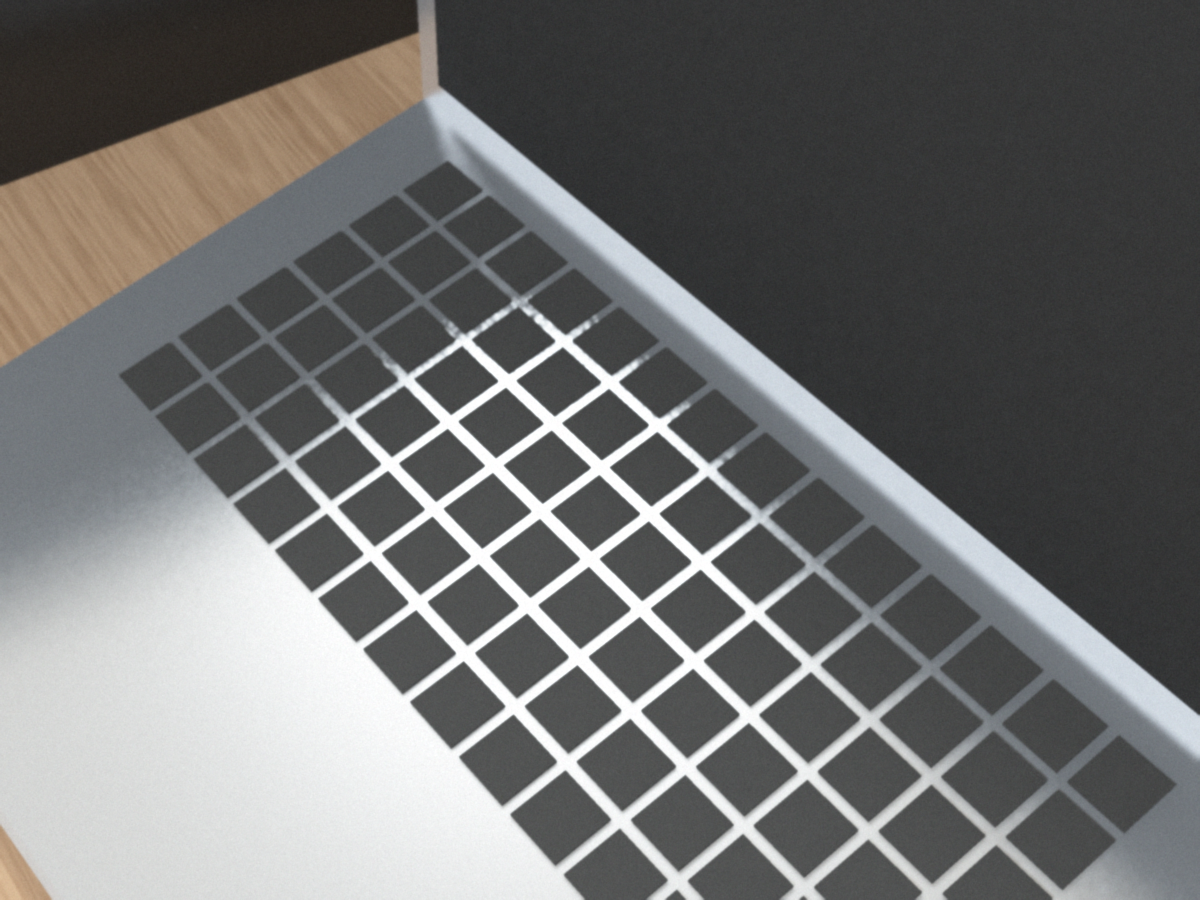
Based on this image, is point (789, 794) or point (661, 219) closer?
point (789, 794)

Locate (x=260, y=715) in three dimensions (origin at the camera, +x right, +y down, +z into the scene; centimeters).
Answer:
(-7.9, 6.2, 43.8)

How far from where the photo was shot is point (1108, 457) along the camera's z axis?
15.28 inches

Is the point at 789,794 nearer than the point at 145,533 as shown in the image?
Yes

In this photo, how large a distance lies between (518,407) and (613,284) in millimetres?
47

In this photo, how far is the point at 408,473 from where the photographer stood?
1.552 feet

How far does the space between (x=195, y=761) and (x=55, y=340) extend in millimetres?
141

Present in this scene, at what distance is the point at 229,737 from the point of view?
0.435 m

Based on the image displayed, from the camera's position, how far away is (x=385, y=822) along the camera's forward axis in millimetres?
419

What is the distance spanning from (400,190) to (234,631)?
145 mm

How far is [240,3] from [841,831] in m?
0.304

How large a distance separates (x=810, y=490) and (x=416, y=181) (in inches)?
6.05

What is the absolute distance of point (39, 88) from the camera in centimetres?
54.7

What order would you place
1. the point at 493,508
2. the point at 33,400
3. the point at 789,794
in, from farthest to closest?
the point at 33,400 > the point at 493,508 > the point at 789,794

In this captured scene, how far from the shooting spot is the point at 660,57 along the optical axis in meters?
0.448

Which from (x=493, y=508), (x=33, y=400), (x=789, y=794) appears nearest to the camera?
(x=789, y=794)

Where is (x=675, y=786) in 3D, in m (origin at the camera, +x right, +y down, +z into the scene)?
(0.017, 0.074, 0.416)

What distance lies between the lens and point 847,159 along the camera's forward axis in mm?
410

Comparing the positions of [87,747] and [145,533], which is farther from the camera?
[145,533]

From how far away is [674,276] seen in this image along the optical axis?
0.490m

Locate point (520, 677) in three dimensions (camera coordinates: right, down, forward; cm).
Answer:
(-1.8, 5.3, 43.6)

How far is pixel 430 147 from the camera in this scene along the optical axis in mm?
541
